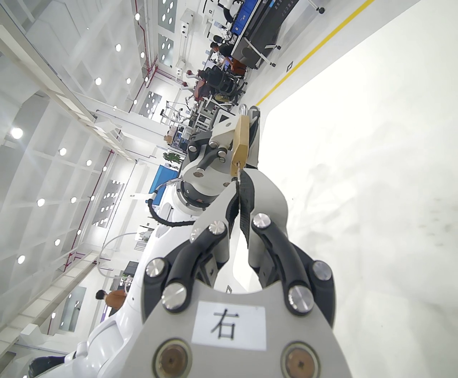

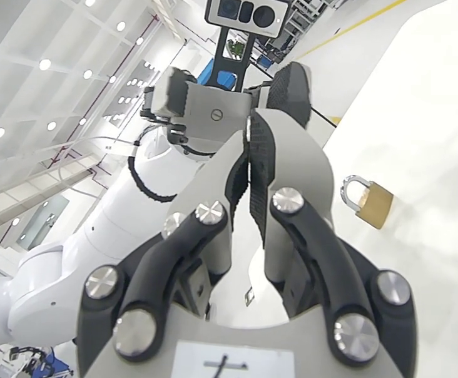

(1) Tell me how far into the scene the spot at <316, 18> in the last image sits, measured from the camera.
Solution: 4.96 meters
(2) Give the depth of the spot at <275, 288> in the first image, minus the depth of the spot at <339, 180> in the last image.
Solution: -0.41 meters
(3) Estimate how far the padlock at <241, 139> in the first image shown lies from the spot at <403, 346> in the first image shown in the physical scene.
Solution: 0.28 meters
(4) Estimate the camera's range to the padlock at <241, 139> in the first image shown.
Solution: 0.14 meters
